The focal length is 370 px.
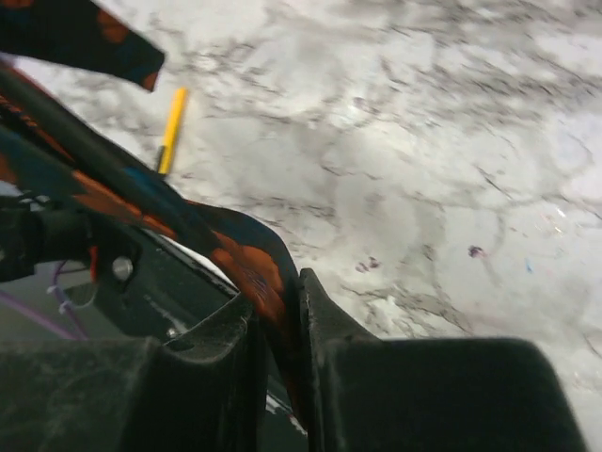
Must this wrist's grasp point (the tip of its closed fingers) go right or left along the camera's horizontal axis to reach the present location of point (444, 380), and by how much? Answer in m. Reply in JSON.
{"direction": "right", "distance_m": 0.018}

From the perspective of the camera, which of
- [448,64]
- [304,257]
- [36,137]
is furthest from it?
[304,257]

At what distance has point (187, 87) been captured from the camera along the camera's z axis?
38.9cm

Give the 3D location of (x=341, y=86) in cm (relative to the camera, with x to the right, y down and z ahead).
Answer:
(3.2, -12.2, 31.5)

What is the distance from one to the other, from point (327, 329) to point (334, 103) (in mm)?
269

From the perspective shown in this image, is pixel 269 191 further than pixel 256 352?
Yes

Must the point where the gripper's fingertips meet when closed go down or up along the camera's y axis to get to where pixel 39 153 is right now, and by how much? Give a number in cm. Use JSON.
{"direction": "up", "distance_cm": 3.8}

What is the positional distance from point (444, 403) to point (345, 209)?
0.960ft

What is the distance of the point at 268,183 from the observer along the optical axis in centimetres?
35.3

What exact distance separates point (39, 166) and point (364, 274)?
25.9 cm

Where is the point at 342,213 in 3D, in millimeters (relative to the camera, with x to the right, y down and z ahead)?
(34, -13, 321)

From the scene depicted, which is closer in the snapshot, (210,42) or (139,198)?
(139,198)

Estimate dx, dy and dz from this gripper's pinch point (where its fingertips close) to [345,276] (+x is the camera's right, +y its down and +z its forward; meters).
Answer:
(0.042, 0.022, 0.175)

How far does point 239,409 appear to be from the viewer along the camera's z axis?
8.2 cm

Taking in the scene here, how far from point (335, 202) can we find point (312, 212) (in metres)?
0.02

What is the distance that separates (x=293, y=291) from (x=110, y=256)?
402 mm

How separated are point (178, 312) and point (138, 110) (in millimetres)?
235

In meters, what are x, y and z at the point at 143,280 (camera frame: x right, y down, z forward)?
(-0.189, 0.060, 0.432)

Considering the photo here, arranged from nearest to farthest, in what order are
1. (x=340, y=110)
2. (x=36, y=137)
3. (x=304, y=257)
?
(x=36, y=137), (x=340, y=110), (x=304, y=257)

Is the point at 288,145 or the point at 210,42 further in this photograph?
the point at 210,42

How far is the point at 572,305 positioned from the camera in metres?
0.25

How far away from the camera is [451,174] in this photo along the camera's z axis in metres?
0.28

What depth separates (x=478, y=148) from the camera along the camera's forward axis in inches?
10.69

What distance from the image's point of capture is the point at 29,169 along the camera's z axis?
0.305ft

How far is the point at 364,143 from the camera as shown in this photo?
1.014 feet

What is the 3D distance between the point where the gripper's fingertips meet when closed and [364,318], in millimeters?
188

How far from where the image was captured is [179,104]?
390 millimetres
